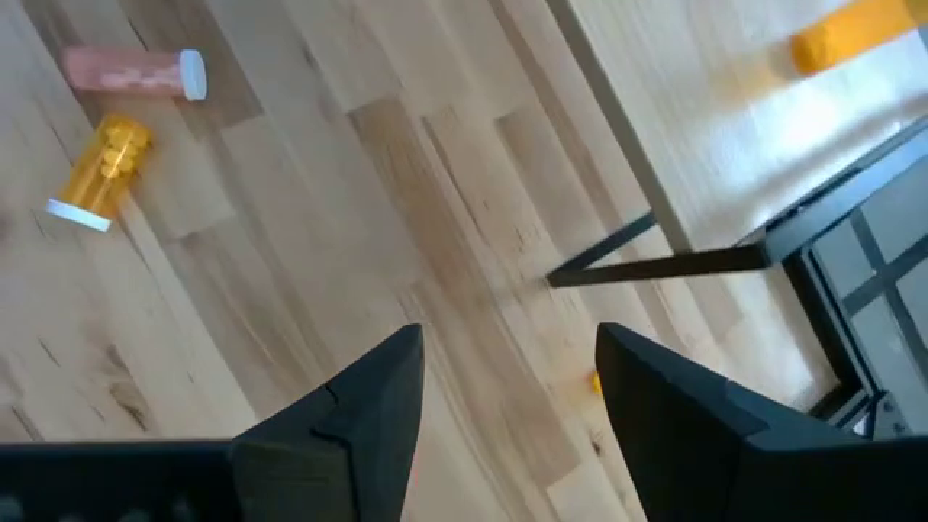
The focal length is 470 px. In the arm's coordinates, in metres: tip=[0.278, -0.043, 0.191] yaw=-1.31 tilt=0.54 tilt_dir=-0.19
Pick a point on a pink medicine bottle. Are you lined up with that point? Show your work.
Pink medicine bottle: at (126, 71)
Going straight down, the gripper lands at: (411, 326)
Offset right in the picture ≈ -0.168 m
Offset up in the picture ≈ 0.143 m
Picture right, in the arm's axes = (cos(yaw), sin(yaw)) = (cos(-1.31), sin(-1.31)) = (0.258, -0.966)
Picture up, in the arm's axes = (-sin(yaw), cos(yaw)) = (0.966, 0.258)
Move = offset right * picture right + offset up * picture up = -0.168 * (0.258, -0.966) + 0.143 * (0.966, 0.258) = (0.095, 0.199) m
Target = tip + move = (0.278, -0.043) + (0.095, 0.199) = (0.373, 0.156) m
Length of the move = sqrt(0.095^2 + 0.199^2) = 0.221 m
Lined up (within 0.02 m)? 0.221 >= 0.02, so no
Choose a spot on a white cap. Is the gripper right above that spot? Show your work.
White cap: at (192, 58)
Going straight down, the gripper lands at: (411, 326)
Offset right in the picture ≈ -0.129 m
Offset up in the picture ≈ 0.147 m
Picture right, in the arm's axes = (cos(yaw), sin(yaw)) = (cos(-1.31), sin(-1.31)) = (0.258, -0.966)
Picture up, in the arm's axes = (-sin(yaw), cos(yaw)) = (0.966, 0.258)
Move = offset right * picture right + offset up * picture up = -0.129 * (0.258, -0.966) + 0.147 * (0.966, 0.258) = (0.109, 0.163) m
Target = tip + move = (0.278, -0.043) + (0.109, 0.163) = (0.387, 0.120) m
Length of the move = sqrt(0.109^2 + 0.163^2) = 0.196 m
Lined up (within 0.02 m)? 0.196 >= 0.02, so no
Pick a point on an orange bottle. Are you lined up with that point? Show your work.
Orange bottle: at (867, 22)
Going straight down, the gripper lands at: (411, 326)
Offset right in the picture ≈ 0.189 m
Offset up in the picture ≈ 0.143 m
Picture right, in the arm's axes = (cos(yaw), sin(yaw)) = (cos(-1.31), sin(-1.31)) = (0.258, -0.966)
Picture up, in the arm's axes = (-sin(yaw), cos(yaw)) = (0.966, 0.258)
Move = offset right * picture right + offset up * picture up = 0.189 * (0.258, -0.966) + 0.143 * (0.966, 0.258) = (0.187, -0.146) m
Target = tip + move = (0.278, -0.043) + (0.187, -0.146) = (0.465, -0.189) m
Length of the move = sqrt(0.187^2 + (-0.146)^2) = 0.237 m
Lined up (within 0.02 m)? 0.237 >= 0.02, so no
